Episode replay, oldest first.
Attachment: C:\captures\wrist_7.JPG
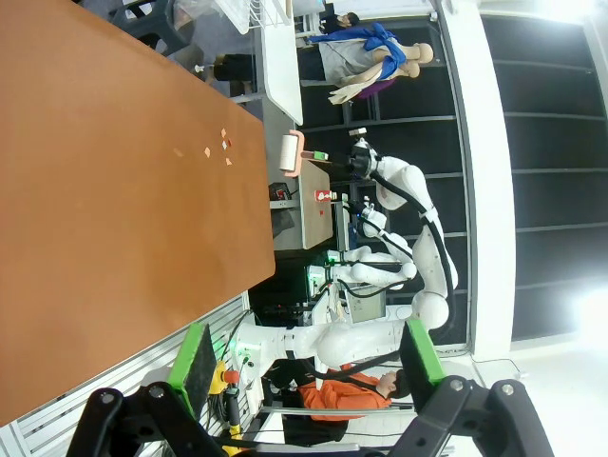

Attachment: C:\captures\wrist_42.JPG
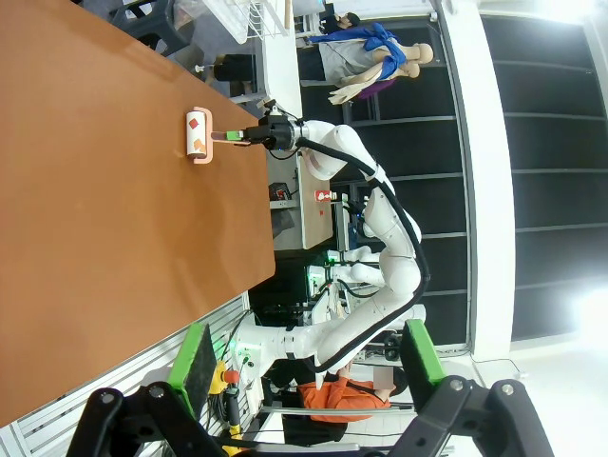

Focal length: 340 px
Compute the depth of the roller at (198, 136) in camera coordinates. approximately 73.9 cm
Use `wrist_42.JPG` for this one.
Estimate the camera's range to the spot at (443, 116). approximately 396.7 cm
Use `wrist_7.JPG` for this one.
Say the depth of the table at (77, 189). approximately 42.1 cm
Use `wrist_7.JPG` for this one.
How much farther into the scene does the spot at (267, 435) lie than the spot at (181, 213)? approximately 45.7 cm
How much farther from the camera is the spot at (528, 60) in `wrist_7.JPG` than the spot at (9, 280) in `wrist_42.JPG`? 316.4 cm
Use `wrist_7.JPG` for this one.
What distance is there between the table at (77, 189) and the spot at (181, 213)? approximately 30.1 cm
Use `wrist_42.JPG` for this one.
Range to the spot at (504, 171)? approximately 364.0 cm
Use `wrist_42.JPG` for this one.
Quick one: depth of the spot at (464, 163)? approximately 393.4 cm
